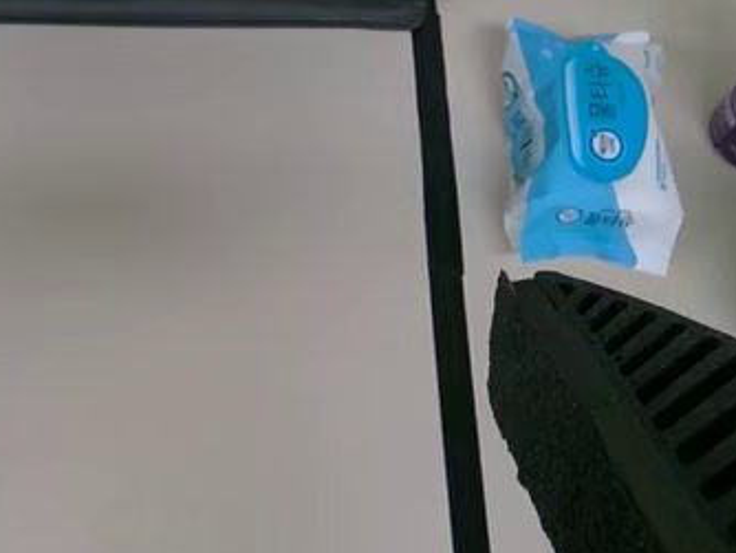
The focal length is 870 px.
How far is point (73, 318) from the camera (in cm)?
45.9
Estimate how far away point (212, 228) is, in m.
0.483
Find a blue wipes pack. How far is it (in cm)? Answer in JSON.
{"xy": [591, 172], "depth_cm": 44.0}
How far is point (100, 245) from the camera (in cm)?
47.8
